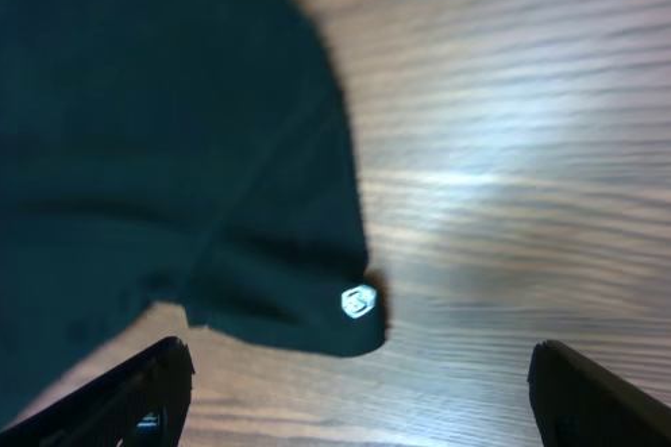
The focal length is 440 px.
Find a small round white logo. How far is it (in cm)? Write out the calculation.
Pixel: (358, 297)
Edge pixels: (343, 308), (375, 292)
Apparent size = √((375 - 343)² + (308 - 292)²) = 36 px
Physical size ≈ 2.2 cm
Distance from the camera = focal length × physical size / apparent size = 440 × 2.2 / 36 = 26.9 cm
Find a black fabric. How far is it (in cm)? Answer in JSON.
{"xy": [142, 164], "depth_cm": 31.7}
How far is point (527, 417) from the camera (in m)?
0.248
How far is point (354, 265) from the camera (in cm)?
27.5
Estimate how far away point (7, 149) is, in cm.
35.7
